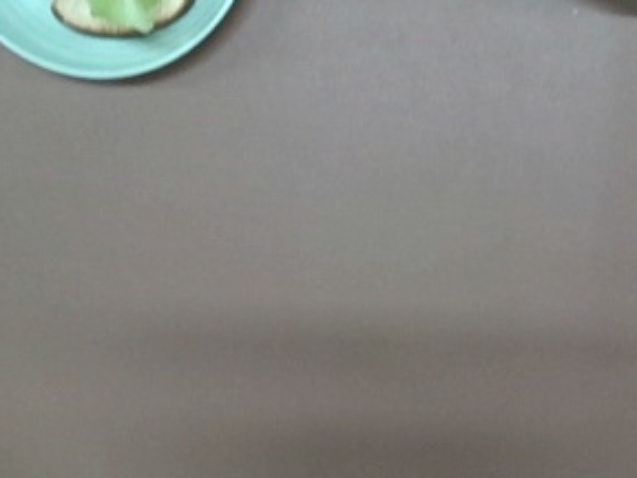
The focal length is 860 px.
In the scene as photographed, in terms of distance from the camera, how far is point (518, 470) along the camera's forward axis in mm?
570

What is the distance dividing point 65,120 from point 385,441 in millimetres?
303

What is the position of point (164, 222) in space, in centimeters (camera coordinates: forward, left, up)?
(58.6, 10.1, 1.0)

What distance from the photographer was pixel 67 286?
1.966 feet

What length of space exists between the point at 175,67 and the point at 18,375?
237mm

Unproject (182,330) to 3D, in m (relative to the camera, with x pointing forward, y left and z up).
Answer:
(0.592, 0.091, -0.063)

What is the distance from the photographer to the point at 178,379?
595mm

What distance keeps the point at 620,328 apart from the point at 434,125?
0.600ft

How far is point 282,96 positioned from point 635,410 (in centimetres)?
31.6

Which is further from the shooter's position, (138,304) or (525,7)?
(138,304)

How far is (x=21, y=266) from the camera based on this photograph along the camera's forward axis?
1.975 ft

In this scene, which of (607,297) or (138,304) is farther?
(138,304)

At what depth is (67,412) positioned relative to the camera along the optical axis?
1.995 feet

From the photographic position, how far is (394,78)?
0.557m

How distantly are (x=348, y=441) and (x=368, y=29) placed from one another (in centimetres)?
27.4

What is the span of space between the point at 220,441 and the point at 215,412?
0.021 metres

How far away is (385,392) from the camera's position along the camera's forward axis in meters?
0.577

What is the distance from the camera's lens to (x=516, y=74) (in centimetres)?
54.7

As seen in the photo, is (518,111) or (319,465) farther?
(319,465)

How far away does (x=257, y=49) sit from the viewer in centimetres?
56.7

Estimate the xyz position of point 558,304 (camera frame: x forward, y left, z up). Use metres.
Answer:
(0.556, -0.160, -0.043)
